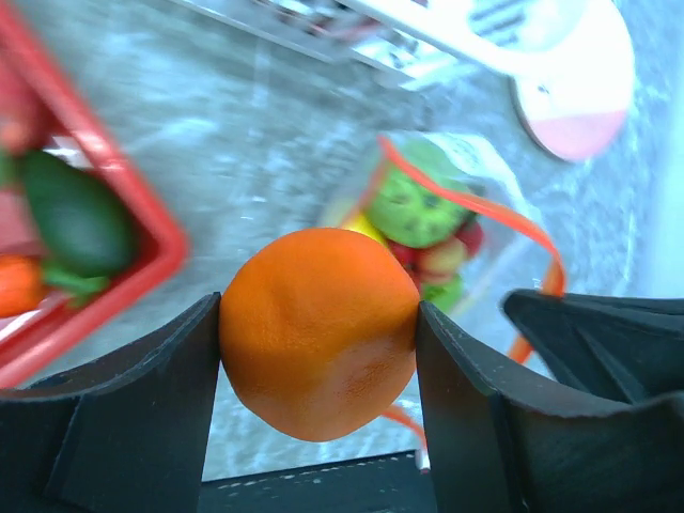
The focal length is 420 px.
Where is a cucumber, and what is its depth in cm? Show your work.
Location: (83, 223)
Opposite edges: (43, 151), (113, 275)
Size in pixels = √((113 - 43)² + (275 - 151)²) = 142 px
True size ≈ 9.0 cm
Distance from the camera = focal length × true size / size in pixels = 420 × 9.0 / 142 = 26.6 cm
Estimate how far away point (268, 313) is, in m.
0.125
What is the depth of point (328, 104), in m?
0.382
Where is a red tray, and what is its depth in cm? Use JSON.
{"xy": [160, 261], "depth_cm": 26.3}
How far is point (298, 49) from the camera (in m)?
0.344
